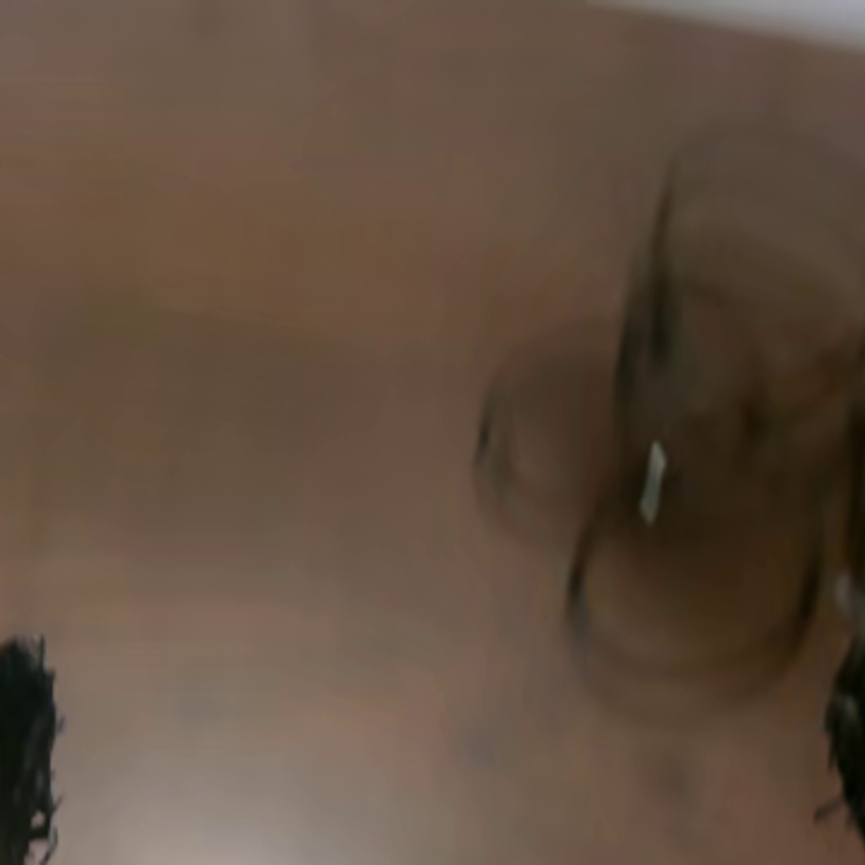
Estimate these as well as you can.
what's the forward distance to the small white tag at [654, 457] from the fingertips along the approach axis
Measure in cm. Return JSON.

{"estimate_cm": 31.8}

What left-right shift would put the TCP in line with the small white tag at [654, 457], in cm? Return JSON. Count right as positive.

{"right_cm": 12.5}

